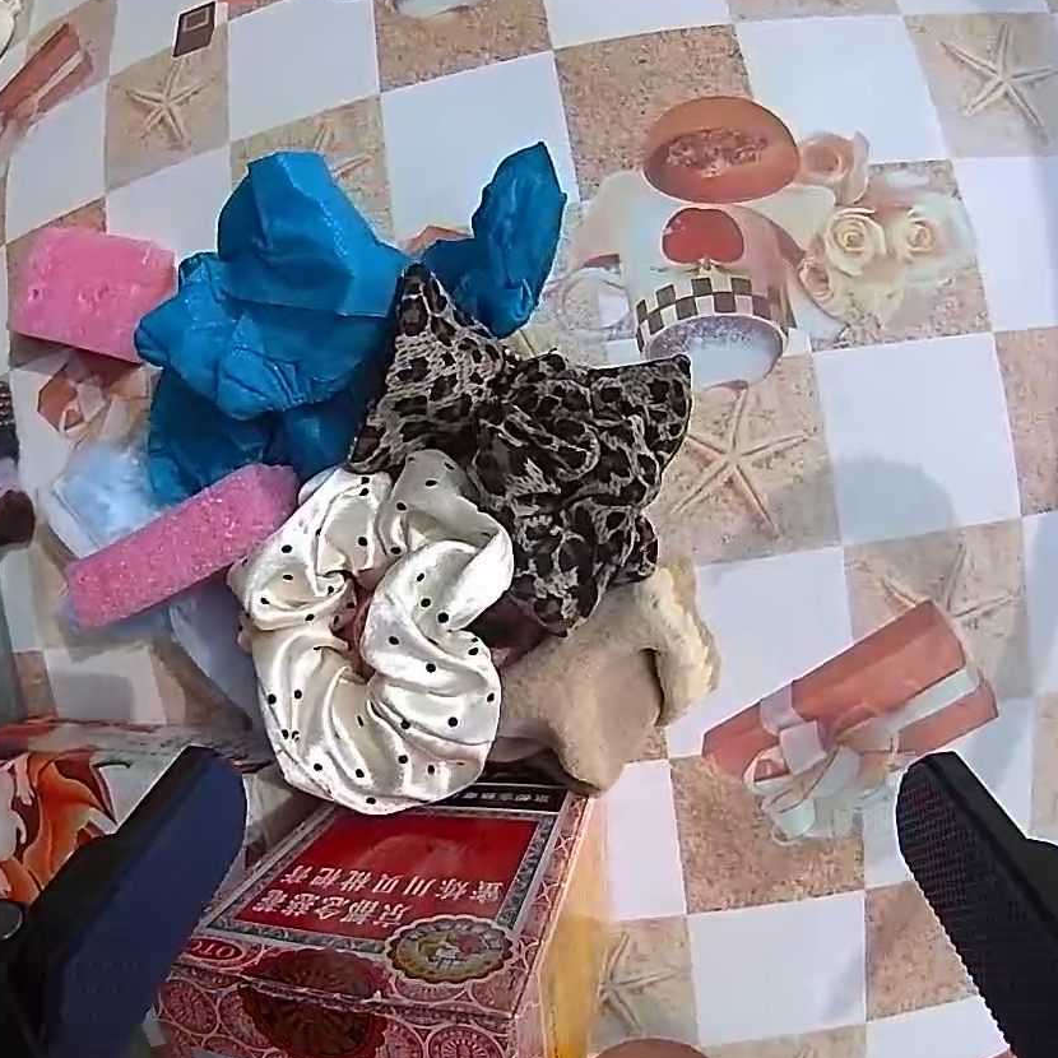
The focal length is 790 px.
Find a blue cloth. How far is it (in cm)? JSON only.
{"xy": [272, 333], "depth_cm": 19.5}
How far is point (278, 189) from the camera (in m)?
0.168
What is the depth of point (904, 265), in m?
0.238
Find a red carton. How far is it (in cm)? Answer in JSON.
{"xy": [377, 1017], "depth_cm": 11.8}
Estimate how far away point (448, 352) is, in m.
0.194
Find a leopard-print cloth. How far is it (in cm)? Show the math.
Position in the image: (561, 448)
Endpoints: (370, 409), (648, 505)
Size in the image = sqrt((648 - 370)^2 + (505 - 409)^2) = 294 px
True size: about 7.9 cm
Distance from the camera = focal length * true size / size in the image = 790 * 7.9 / 294 = 21.2 cm
